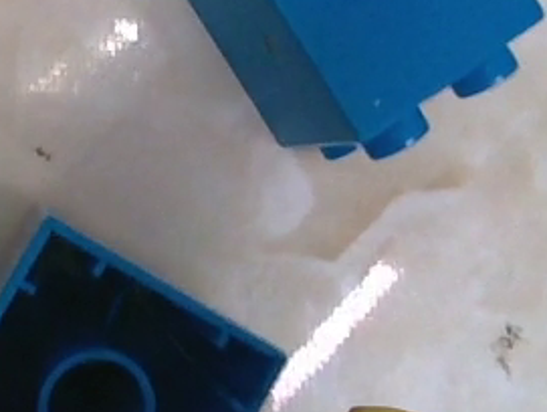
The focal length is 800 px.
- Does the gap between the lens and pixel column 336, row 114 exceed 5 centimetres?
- Yep
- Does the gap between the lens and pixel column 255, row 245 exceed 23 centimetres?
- Nope
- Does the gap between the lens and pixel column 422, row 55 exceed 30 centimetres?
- Nope
